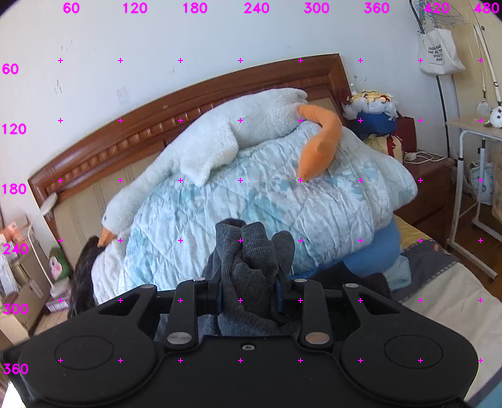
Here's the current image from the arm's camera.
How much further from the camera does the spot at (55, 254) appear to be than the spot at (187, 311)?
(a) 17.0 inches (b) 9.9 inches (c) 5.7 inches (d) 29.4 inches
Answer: d
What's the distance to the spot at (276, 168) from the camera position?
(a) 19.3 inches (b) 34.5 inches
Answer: a
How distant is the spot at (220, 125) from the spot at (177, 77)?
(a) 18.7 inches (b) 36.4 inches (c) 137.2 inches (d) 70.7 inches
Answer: a
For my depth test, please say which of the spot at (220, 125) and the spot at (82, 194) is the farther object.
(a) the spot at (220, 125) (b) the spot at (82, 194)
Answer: b
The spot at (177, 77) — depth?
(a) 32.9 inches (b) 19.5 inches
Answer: a
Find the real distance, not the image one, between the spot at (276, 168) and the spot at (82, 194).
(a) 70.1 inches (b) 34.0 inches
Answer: b
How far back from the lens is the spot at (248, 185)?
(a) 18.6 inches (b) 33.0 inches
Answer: a
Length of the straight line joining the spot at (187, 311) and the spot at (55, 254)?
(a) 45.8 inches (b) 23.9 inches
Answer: a
